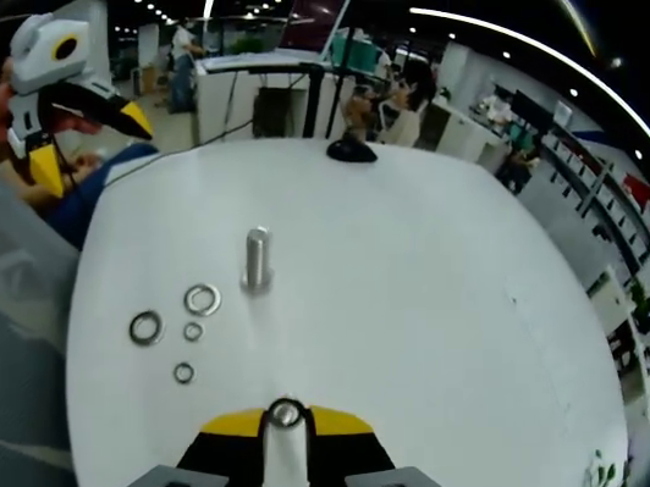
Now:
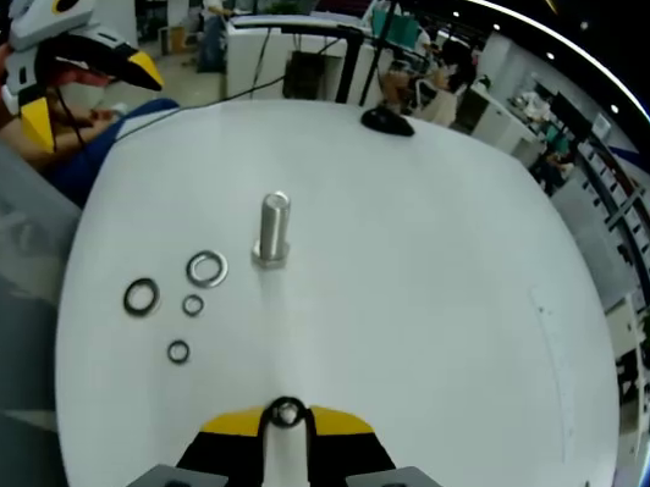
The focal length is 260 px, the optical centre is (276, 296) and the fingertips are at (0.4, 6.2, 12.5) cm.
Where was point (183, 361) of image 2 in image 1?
[188, 381]
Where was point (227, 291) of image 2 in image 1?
[222, 317]
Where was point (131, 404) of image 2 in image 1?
[142, 423]
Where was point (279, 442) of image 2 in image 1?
[278, 443]
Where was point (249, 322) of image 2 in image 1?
[244, 342]
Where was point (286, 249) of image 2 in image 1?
[271, 275]
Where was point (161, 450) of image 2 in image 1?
[166, 457]
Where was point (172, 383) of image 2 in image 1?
[178, 401]
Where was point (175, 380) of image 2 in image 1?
[181, 398]
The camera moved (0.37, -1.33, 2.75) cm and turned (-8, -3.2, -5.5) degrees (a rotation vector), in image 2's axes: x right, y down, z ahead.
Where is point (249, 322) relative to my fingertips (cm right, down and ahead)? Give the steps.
Match in image 1: (244, 342)
Lens distortion: small
Corrected for the turn = (244, 342) rotated by (8, 3.2, 5.5) degrees = (257, 303)
Disparity in y = 303 - 322 = -19 px
Pixels from centre = 303 - 296 = 7 px
Depth = (focal length · move down - pixels from centre · move ahead) / disparity = (260 · (-1.33) - 7 · 2.75) / (-19) = (-345.8 - 19.25) / (-19) = -365.05 / (-19) = 19.2 cm
Right of the camera = (x - centre x) · depth / focal length = (249 - 276) · 19.2 / 260 = -2.0 cm
Down from the camera = (y - centre y) · depth / focal length = (322 - 296) · 19.2 / 260 = 1.9 cm
Offset = (right, down, depth) - fingertips = (-2.0, 1.9, 19.2) - (0.4, 6.2, 12.5) = (-2.4, -4.3, 6.7) cm
Between the fingers? no
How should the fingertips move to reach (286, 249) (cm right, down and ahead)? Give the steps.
Match in image 1: (271, 275)
Lens distortion: too large to triangulate
Estimated depth ≈ 21.3 cm
Right of the camera = (x - centre x) · depth / focal length = (286 - 276) · 21.3 / 260 = 0.8 cm
Down from the camera = (y - centre y) · depth / focal length = (249 - 296) · 21.3 / 260 = -3.9 cm
Offset = (right, down, depth) - fingertips = (0.8, -3.9, 21.3) - (0.4, 6.2, 12.5) = (0.4, -10.1, 8.8) cm
Between the fingers? no
